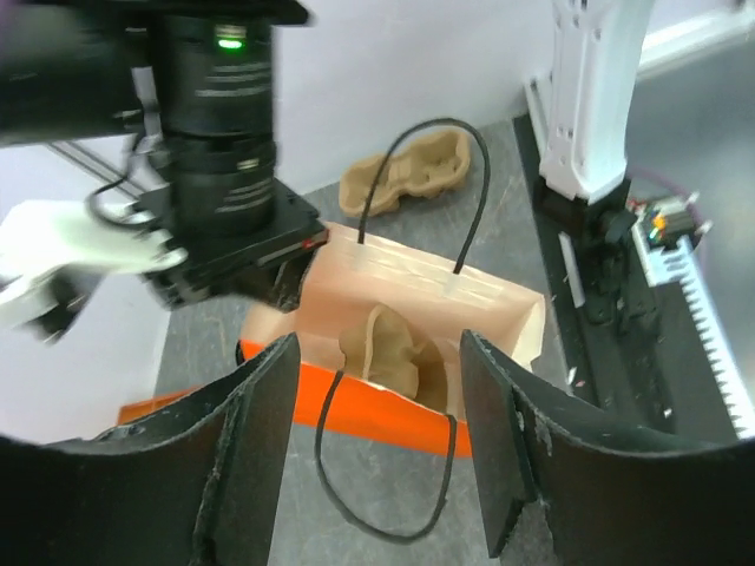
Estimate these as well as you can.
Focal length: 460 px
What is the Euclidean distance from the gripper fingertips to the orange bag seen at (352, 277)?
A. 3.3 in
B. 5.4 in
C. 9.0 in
C
